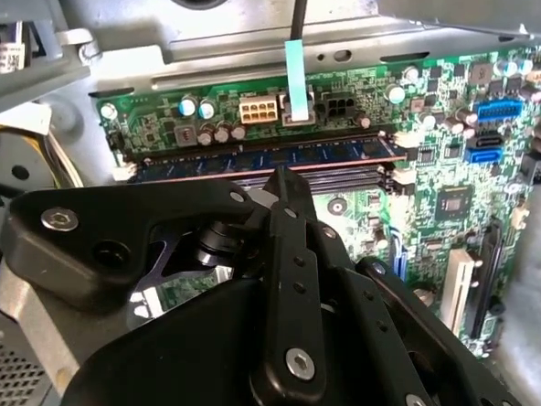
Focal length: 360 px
Relative to the camera, the spot at pixel x=421, y=226 sits at a depth of 0.231 m.
By my estimate, the spot at pixel x=5, y=53 is 0.147 m from the camera.
Seen from the camera, the spot at pixel x=438, y=164 lies at a depth of 0.210 m.
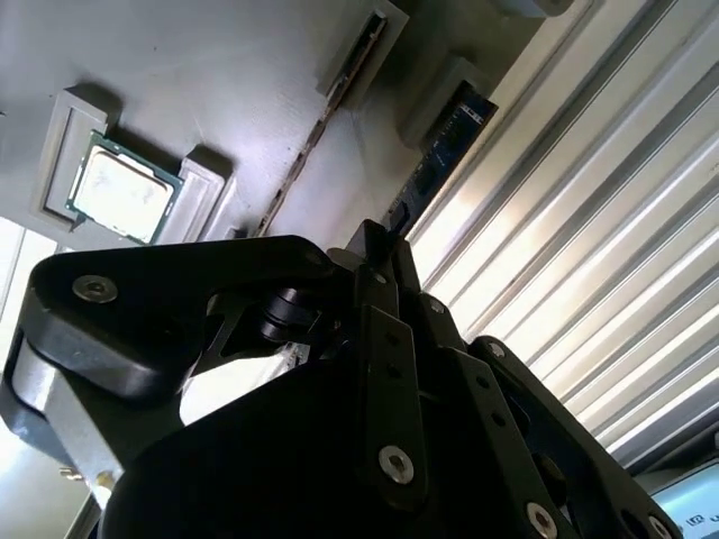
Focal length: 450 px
Relative to the camera, the spot at pixel x=400, y=158 sits at a depth of 0.183 m.
By my estimate, the spot at pixel x=227, y=341 is 0.101 m from the camera.
Seen from the camera, the spot at pixel x=648, y=18 lies at a depth of 0.164 m.
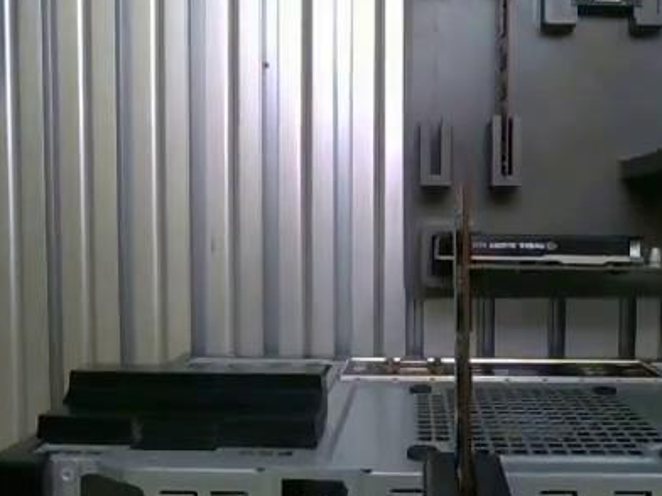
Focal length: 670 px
Relative to the camera, the spot at pixel x=473, y=306 sits at a depth of 0.357 m.
By my estimate, the spot at pixel x=233, y=279 is 0.371 m from the camera.
Seen from the camera, the spot at pixel x=634, y=473 lies at a depth of 0.187 m.
